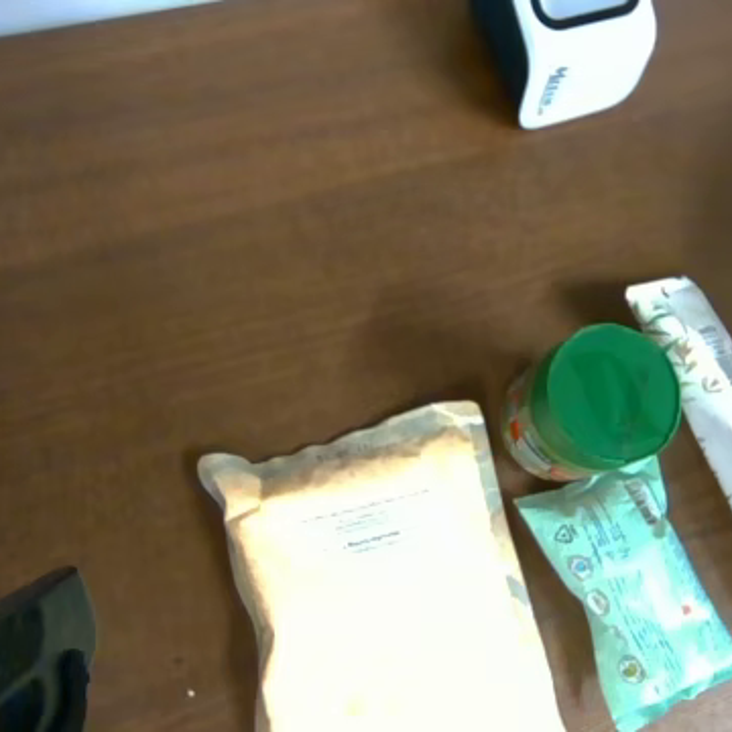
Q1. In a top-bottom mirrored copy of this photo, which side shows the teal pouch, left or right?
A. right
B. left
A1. A.

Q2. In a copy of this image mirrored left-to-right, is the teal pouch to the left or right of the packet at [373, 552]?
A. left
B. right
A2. A.

